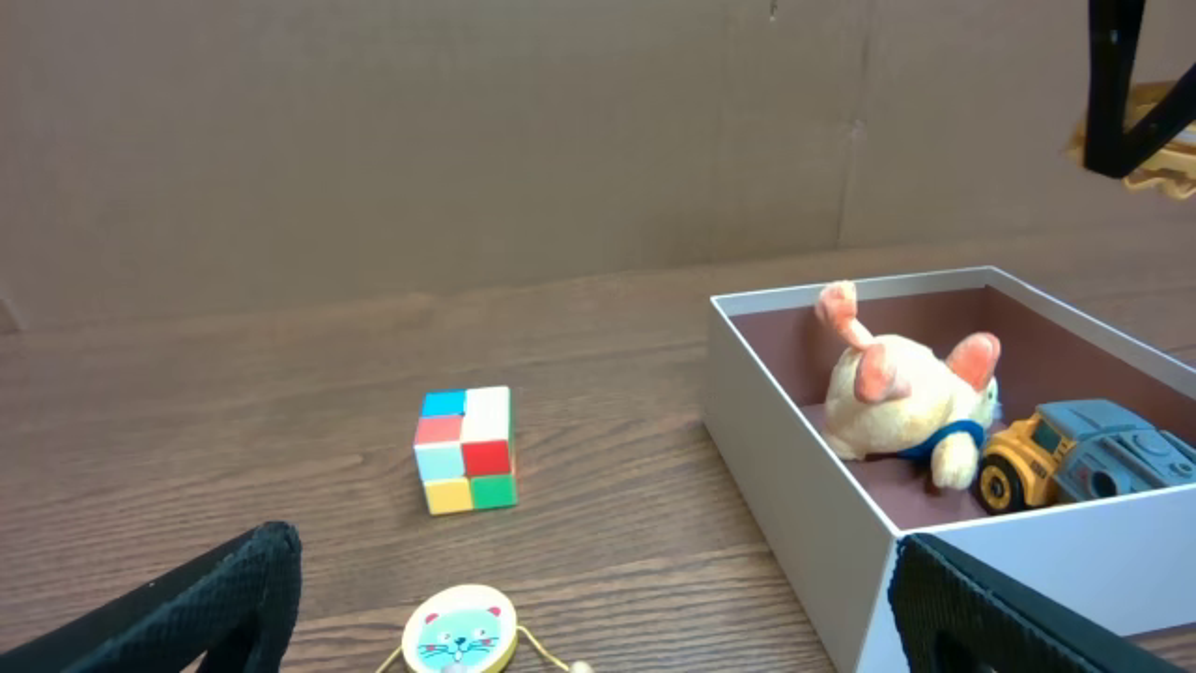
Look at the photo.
**Could you tell me the width of the cube at pixel (462,429) (centimeters)? Number only.**
5.0

